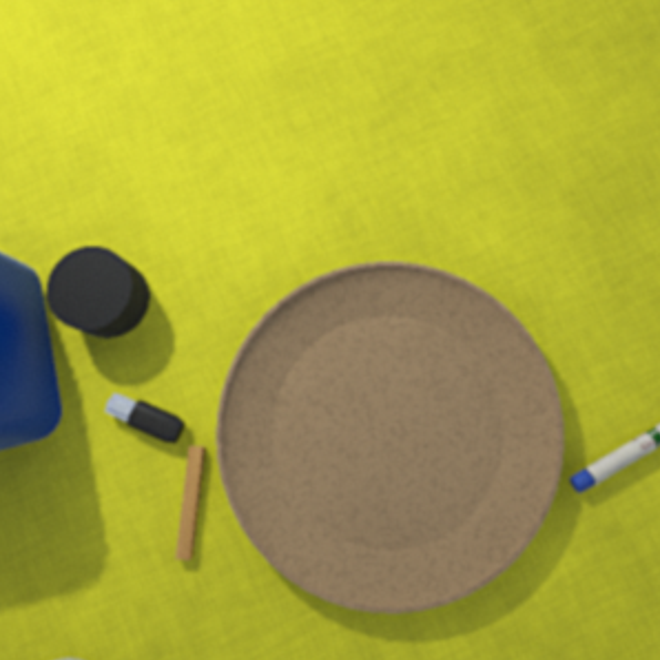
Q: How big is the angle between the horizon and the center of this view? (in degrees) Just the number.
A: 79
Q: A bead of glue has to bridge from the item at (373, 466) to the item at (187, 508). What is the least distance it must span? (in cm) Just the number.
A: 1.3
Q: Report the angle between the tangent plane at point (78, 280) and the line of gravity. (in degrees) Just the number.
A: 90
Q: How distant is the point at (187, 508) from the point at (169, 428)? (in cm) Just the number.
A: 4.7
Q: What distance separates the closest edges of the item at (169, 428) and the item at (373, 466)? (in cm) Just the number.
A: 2.2
